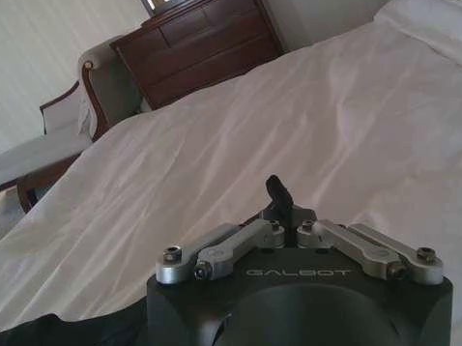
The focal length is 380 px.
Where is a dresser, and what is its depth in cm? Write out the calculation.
Position in the image: (216, 36)
Edges: (132, 76), (266, 12)
Apparent span = √((266 − 132)² + (76 − 12)²) = 148 px
Actual span ≈ 112.5 cm
Distance = focal length × actual span / apparent span = 380 × 112.5 / 148 = 288.9 cm
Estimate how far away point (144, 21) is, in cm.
317.4
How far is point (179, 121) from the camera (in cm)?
109.5
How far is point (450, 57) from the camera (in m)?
0.734
